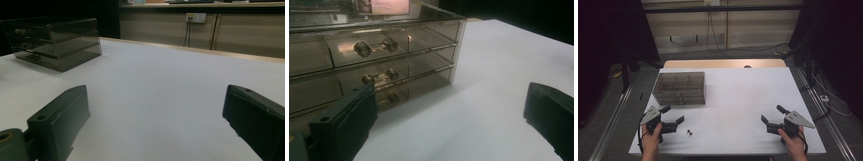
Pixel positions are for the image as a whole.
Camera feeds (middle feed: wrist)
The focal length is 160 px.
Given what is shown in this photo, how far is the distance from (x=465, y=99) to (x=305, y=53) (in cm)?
18.7

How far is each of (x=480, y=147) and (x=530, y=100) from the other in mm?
106

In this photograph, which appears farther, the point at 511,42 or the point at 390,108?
the point at 511,42

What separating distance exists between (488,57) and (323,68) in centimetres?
31.2

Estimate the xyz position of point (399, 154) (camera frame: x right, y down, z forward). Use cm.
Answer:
(-3.1, 7.1, 15.3)

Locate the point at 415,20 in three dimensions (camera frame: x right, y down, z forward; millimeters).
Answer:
(-16, -62, 161)

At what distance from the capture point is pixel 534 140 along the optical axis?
7.23 inches

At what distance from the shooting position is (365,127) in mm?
77

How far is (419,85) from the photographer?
0.208m

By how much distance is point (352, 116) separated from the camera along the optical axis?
0.215ft

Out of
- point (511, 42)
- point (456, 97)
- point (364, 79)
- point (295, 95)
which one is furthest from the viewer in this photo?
point (511, 42)

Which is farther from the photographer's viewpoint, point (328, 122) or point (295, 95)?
point (295, 95)

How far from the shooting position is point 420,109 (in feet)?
0.664

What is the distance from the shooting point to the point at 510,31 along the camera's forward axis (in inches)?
21.06

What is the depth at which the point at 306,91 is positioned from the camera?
128mm

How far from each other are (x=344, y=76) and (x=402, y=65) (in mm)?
58

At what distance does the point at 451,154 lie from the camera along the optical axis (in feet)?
0.518
